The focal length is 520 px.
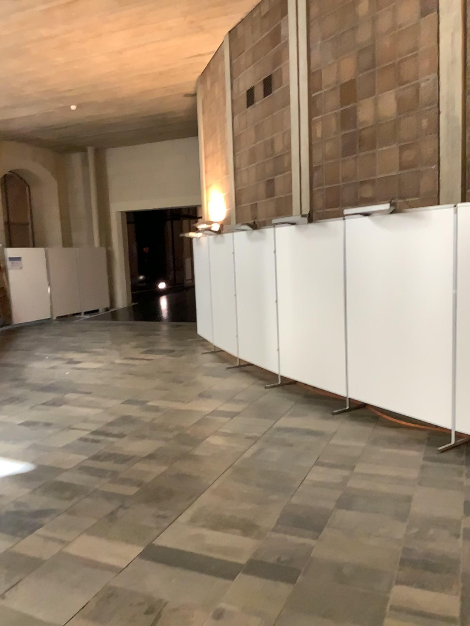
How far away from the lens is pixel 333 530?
306 cm

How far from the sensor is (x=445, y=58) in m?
4.28

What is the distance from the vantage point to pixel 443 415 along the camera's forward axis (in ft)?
14.2

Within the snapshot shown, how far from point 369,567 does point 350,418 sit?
2.34 m

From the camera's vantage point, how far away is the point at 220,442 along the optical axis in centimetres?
448

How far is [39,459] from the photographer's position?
13.9ft

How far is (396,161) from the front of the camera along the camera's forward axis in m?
4.89

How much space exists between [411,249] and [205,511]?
273 centimetres

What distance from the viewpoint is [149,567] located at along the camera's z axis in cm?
280

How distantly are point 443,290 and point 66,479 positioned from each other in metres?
3.27

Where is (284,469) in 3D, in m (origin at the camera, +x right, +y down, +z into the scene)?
(0.37, 1.22, 3.91)

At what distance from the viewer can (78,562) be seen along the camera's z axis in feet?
9.37

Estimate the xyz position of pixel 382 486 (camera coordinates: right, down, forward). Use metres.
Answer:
(1.01, 1.24, 3.57)

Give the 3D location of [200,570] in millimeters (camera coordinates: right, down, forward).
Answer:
(-176, 1395, 2756)

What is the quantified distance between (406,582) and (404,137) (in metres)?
3.76

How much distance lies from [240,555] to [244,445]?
1541 millimetres

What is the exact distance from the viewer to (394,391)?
482 centimetres
